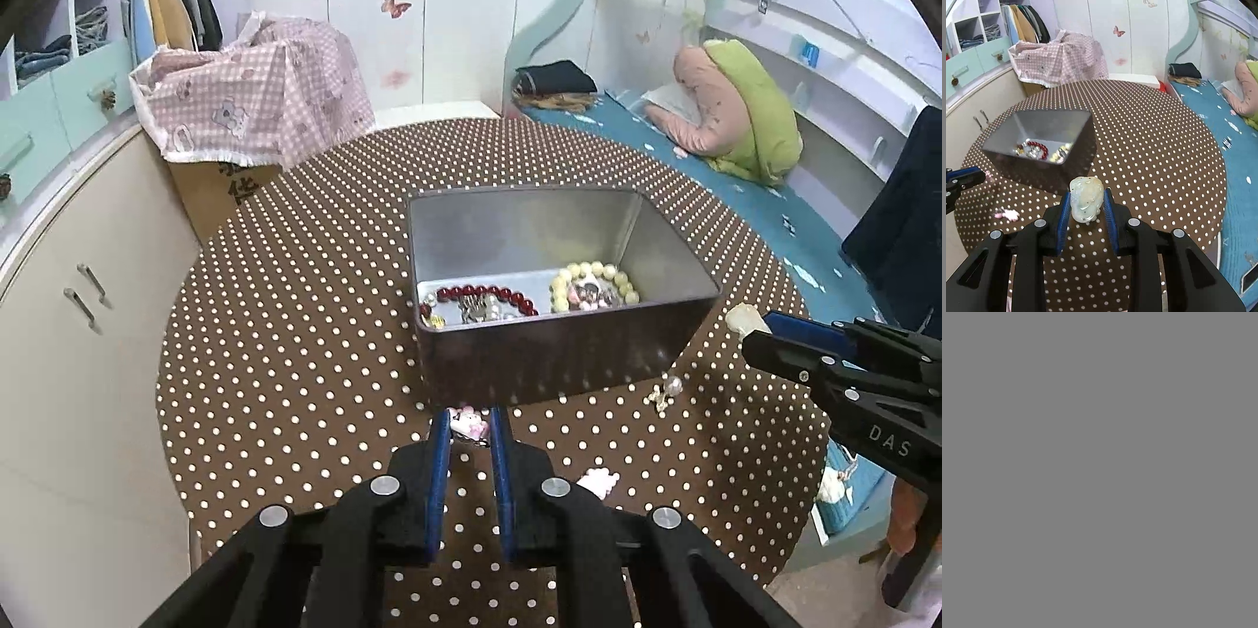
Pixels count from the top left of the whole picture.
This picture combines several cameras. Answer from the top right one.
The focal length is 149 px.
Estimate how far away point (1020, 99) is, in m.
1.077
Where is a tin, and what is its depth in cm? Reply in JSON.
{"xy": [1032, 172], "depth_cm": 16.8}
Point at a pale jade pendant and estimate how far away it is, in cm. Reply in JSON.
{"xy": [1086, 199], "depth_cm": 12.0}
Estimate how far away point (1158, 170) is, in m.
0.193
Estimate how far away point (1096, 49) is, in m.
1.114
